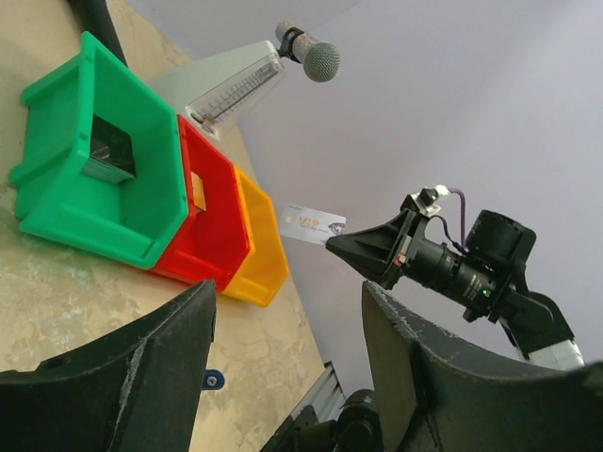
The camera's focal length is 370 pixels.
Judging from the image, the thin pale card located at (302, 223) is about 82 millimetres long.
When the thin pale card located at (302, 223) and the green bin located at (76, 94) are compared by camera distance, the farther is the thin pale card.
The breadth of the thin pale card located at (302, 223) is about 43 millimetres.
